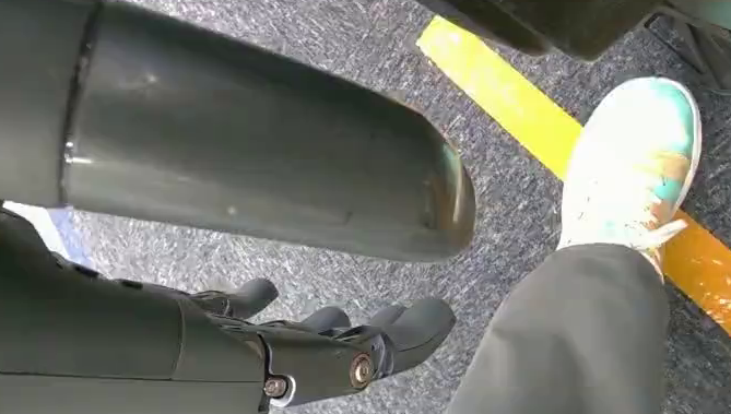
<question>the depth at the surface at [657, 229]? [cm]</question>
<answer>54.1 centimeters</answer>
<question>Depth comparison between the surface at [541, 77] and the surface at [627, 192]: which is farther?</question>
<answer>the surface at [541, 77]</answer>
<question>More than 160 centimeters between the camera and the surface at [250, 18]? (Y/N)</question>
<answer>N</answer>
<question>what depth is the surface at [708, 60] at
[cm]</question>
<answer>56.0 centimeters</answer>
